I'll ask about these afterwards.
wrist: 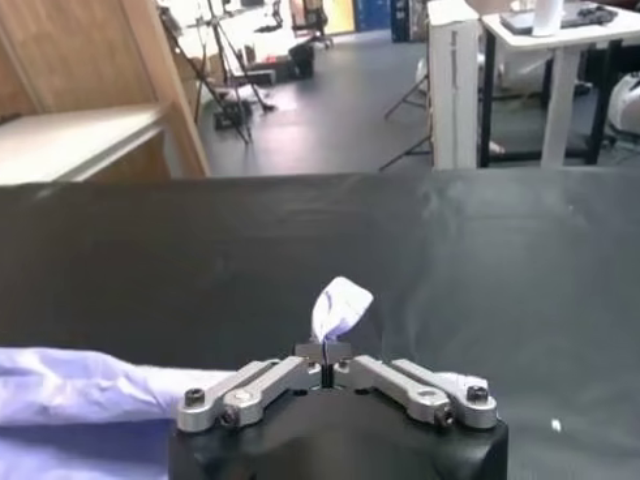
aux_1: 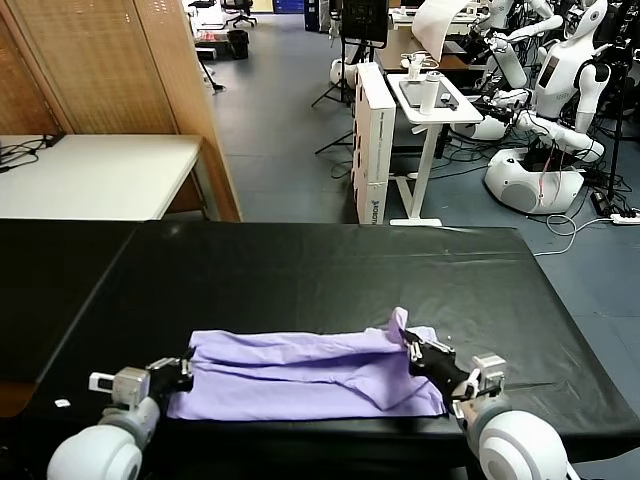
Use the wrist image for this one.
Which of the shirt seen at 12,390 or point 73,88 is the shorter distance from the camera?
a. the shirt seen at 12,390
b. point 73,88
a

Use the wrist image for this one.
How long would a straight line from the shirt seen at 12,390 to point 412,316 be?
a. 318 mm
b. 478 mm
a

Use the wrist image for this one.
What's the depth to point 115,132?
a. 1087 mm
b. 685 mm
a

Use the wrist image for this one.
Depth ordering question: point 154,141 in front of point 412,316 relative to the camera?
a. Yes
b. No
b

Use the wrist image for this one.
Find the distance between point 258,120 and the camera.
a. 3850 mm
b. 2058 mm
a

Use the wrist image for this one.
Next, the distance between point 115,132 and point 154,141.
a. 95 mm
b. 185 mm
b

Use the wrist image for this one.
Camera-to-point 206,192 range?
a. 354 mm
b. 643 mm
b

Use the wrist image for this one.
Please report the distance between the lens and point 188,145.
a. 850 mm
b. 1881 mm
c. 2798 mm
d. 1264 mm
d

